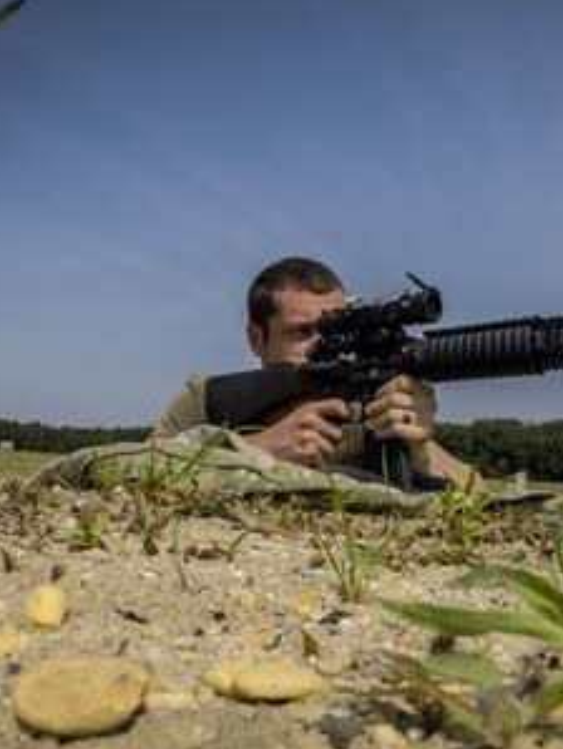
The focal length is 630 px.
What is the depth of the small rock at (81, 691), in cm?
25.9
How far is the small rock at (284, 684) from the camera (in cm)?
28.5
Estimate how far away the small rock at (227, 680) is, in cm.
29.2
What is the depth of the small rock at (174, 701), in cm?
28.2
